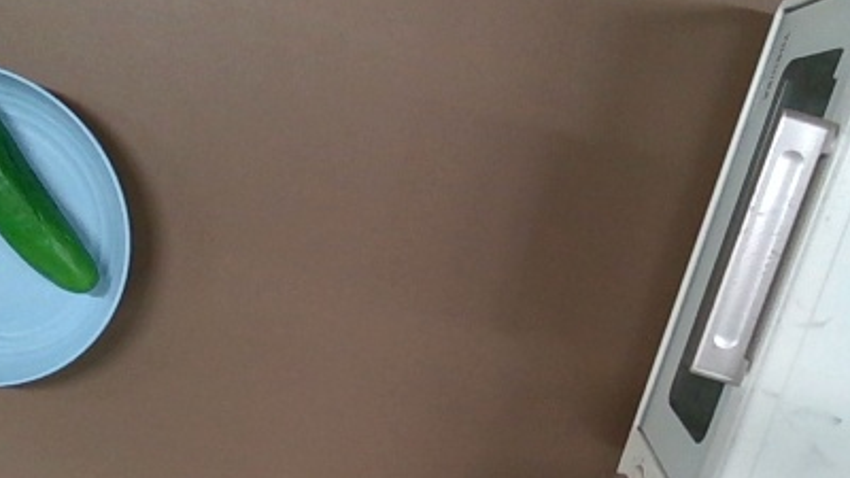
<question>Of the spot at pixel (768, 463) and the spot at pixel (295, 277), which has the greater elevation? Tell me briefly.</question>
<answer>It's the spot at pixel (768, 463).</answer>
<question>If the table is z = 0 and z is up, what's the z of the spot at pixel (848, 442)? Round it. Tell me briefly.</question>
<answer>It's 21 centimetres up.</answer>
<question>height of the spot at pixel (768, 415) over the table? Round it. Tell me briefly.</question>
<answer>It's 21 centimetres up.</answer>
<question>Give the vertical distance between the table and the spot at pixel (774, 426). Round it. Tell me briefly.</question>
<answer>Its height is 21 centimetres.</answer>
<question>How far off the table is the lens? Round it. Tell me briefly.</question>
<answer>The camera is at 58 centimetres.</answer>
